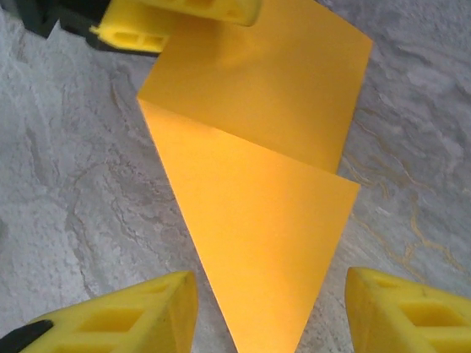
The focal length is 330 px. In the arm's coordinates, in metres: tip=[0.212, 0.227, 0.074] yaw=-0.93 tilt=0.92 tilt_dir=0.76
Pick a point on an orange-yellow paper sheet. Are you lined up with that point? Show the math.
Orange-yellow paper sheet: at (246, 186)
Spot straight below the gripper: (285, 295)
Error right in the picture ≈ -0.012 m
Error up in the picture ≈ 0.039 m
Picture right, in the arm's axes = (cos(yaw), sin(yaw)) = (cos(-0.93), sin(-0.93)) = (0.598, -0.802)
Picture up, in the arm's axes = (-sin(yaw), cos(yaw)) = (0.802, 0.598)
Move = error right × picture right + error up × picture up = -0.012 × (0.598, -0.802) + 0.039 × (0.802, 0.598) = (0.024, 0.033) m
Goal = tip + move = (0.212, 0.227) + (0.024, 0.033) = (0.236, 0.260) m
Distance to move = √(0.024² + 0.033²) = 0.041 m
Lined up (within 0.02 m)? 0.041 ≥ 0.02, so no
